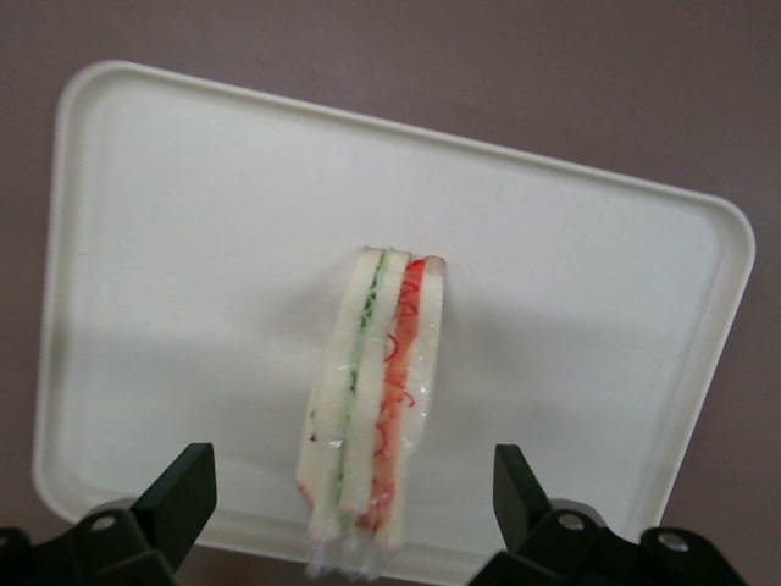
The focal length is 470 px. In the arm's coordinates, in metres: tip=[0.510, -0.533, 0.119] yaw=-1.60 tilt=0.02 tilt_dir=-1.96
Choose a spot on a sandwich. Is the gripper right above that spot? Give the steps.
Sandwich: at (372, 391)
Where the gripper would land: (363, 404)
Offset right in the picture ≈ 0.004 m
Offset up in the picture ≈ 0.005 m
Picture right, in the arm's axes = (cos(yaw), sin(yaw)) = (cos(-1.60), sin(-1.60)) = (-0.029, -1.000)
Picture up, in the arm's axes = (-sin(yaw), cos(yaw)) = (1.000, -0.029)
Move = offset right × picture right + offset up × picture up = 0.004 × (-0.029, -1.000) + 0.005 × (1.000, -0.029) = (0.005, -0.004) m
Target = tip + move = (0.510, -0.533) + (0.005, -0.004) = (0.515, -0.537) m
Length of the move = √(0.005² + (-0.004)²) = 0.006 m
Lined up (within 0.02 m)? 0.006 < 0.02, so yes
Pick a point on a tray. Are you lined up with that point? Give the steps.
Tray: at (183, 244)
Where the gripper would land: (363, 404)
Offset right in the picture ≈ -0.102 m
Offset up in the picture ≈ 0.066 m
Picture right, in the arm's axes = (cos(yaw), sin(yaw)) = (cos(-1.60), sin(-1.60)) = (-0.029, -1.000)
Picture up, in the arm's axes = (-sin(yaw), cos(yaw)) = (1.000, -0.029)
Move = offset right × picture right + offset up × picture up = -0.102 × (-0.029, -1.000) + 0.066 × (1.000, -0.029) = (0.069, 0.100) m
Target = tip + move = (0.510, -0.533) + (0.069, 0.100) = (0.579, -0.433) m
Length of the move = √(0.069² + 0.100²) = 0.121 m
Lined up (within 0.02 m)? 0.121 ≥ 0.02, so no
